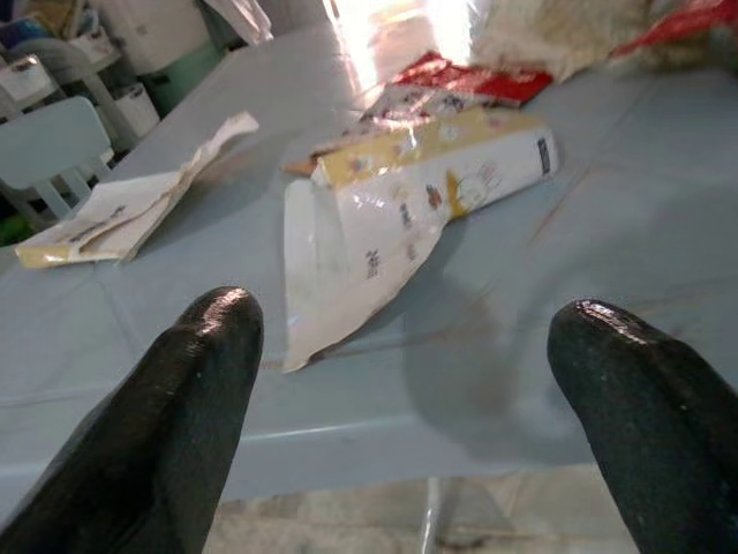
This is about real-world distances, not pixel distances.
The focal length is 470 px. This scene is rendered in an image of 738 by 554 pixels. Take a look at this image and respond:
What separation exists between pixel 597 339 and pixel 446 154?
0.145 meters

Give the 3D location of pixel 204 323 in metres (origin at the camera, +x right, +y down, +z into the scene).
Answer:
(-0.029, 0.008, 0.080)

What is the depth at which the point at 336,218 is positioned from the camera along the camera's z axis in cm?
22.2

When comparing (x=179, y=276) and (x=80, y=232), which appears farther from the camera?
(x=80, y=232)

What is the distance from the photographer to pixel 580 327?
0.093m

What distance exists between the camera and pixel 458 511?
0.839m

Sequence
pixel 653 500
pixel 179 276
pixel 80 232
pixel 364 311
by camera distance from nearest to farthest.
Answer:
pixel 653 500 → pixel 364 311 → pixel 179 276 → pixel 80 232

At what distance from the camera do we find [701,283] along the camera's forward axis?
0.495 ft

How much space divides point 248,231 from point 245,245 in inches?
0.55

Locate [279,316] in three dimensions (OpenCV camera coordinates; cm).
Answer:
(-4.1, 1.8, 20.2)

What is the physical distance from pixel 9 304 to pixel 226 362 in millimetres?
277

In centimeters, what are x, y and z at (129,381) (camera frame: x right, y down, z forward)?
(-3.5, 1.5, 6.8)

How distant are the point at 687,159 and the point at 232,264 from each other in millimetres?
219

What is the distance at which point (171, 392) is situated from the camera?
6.6 centimetres

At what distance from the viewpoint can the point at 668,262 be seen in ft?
0.530

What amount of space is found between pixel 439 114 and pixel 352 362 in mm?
194

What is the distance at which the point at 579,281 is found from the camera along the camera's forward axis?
0.549 feet

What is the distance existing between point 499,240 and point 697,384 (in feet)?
0.436

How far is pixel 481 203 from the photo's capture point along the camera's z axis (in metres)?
0.219

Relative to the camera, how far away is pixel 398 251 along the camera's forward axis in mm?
203

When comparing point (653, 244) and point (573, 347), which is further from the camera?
point (653, 244)

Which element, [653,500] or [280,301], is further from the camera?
[280,301]

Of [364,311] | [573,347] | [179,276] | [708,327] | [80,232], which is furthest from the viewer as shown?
[80,232]
